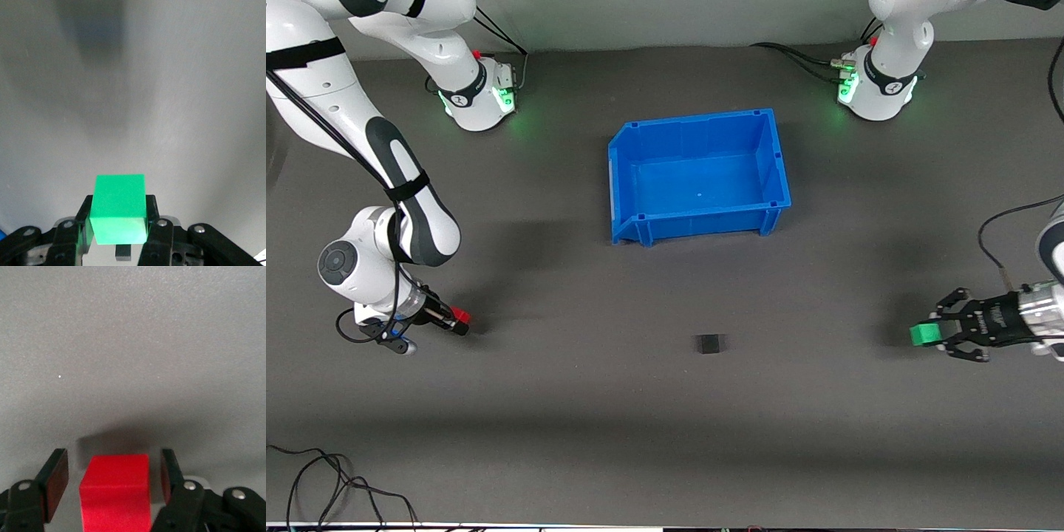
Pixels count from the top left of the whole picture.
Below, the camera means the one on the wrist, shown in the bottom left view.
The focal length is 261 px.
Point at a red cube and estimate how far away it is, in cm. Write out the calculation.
Pixel: (115, 494)
Opposite edges: (79, 495), (150, 493)
Apparent size = sqrt((150 - 79)**2 + (495 - 493)**2) = 71 px
True size ~ 3.3 cm
Distance from the camera = focal length * true size / apparent size = 261 * 3.3 / 71 = 12.1 cm
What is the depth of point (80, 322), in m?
0.15
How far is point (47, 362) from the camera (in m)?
0.16
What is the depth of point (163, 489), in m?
0.14
